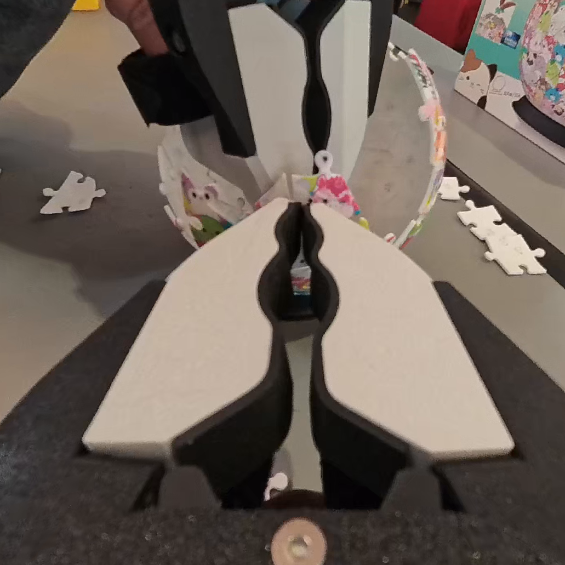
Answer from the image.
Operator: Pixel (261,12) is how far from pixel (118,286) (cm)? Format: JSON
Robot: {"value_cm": 15.7}
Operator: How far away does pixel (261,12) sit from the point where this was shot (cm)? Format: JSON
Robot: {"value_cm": 11.8}
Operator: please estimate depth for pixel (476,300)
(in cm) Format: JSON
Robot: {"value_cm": 23.7}
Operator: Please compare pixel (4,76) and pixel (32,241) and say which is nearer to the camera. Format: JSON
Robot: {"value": "pixel (4,76)"}
